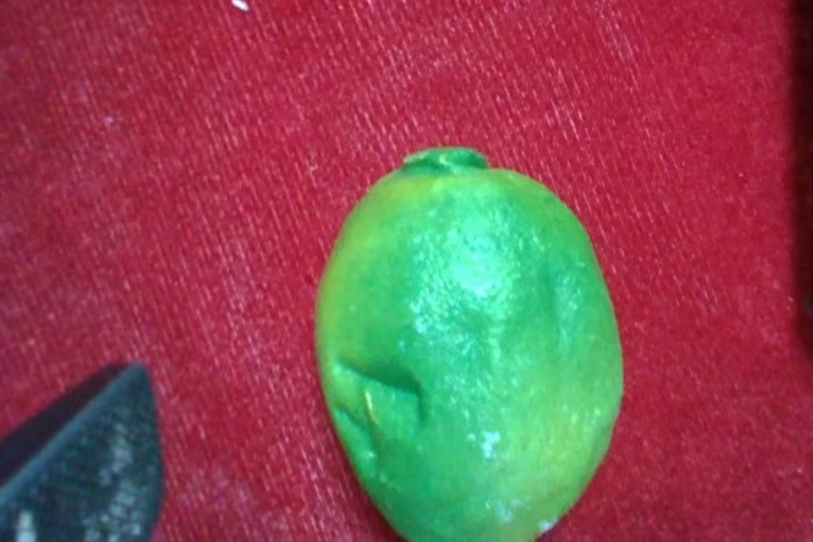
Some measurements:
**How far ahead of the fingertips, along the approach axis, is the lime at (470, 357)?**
3.4cm.

